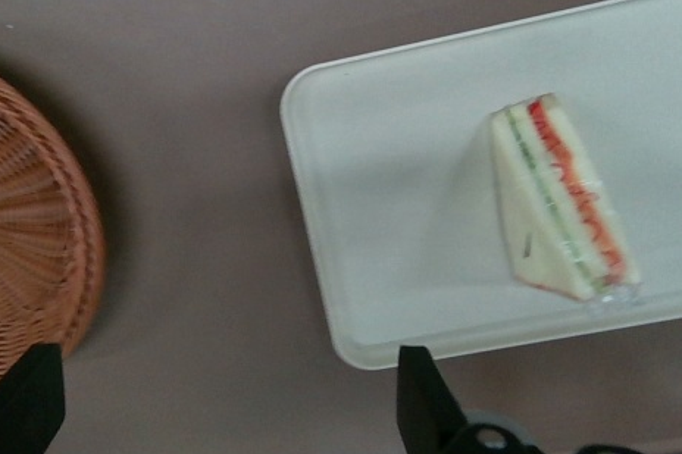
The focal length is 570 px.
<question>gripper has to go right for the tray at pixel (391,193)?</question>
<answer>yes</answer>
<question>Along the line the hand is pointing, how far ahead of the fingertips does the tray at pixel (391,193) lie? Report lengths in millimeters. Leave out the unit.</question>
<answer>290</answer>
